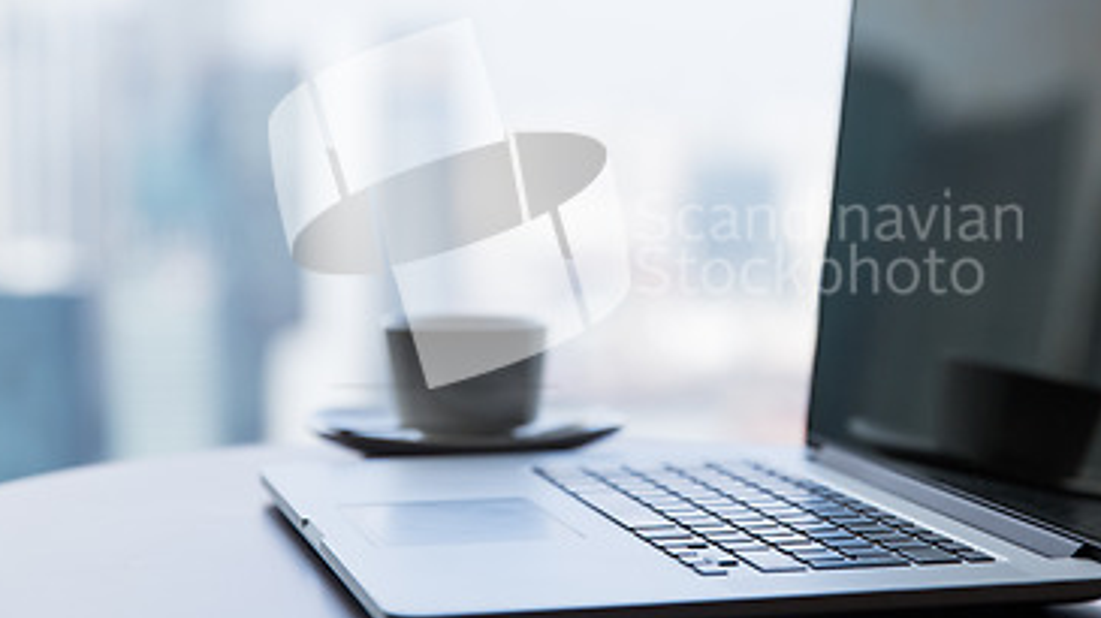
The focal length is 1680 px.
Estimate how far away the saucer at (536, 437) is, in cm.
108.3
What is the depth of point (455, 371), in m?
1.107
